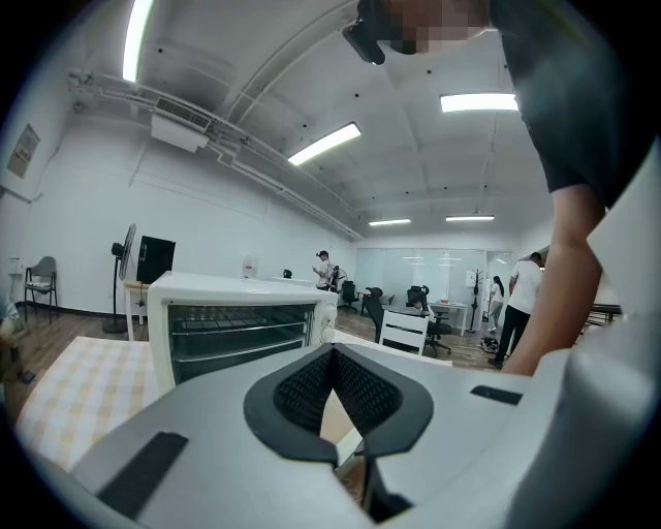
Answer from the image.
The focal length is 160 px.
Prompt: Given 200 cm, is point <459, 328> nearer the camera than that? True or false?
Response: False

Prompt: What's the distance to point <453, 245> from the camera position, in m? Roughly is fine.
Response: Estimated at 3.93 m.

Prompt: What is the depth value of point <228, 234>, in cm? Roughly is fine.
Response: I'd say 262 cm.

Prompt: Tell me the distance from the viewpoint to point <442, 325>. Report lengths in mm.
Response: That's 2358 mm.

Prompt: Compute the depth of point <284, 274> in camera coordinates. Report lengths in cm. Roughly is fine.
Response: Its depth is about 332 cm.

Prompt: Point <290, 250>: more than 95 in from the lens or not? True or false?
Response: True

